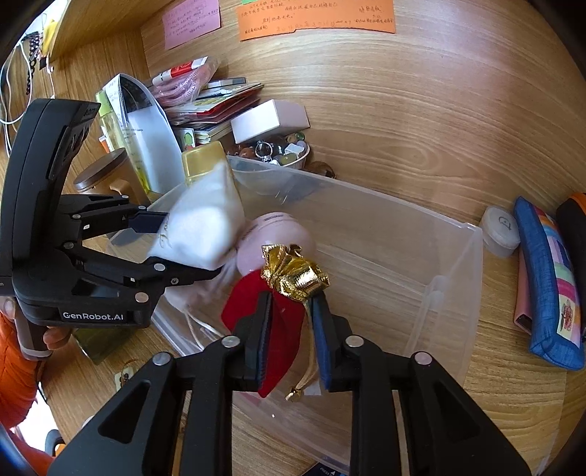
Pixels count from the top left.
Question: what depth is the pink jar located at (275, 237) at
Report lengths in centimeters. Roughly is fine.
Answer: I'd estimate 14 cm.

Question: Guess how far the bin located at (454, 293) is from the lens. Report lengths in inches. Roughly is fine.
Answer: 5 in.

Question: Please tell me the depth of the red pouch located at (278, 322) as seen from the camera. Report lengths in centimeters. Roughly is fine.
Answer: Approximately 11 cm.

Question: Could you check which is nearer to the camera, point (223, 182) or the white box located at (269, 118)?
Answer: That's point (223, 182).

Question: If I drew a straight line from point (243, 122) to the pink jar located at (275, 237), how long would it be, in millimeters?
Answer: Around 185 mm.

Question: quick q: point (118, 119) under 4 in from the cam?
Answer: Nope

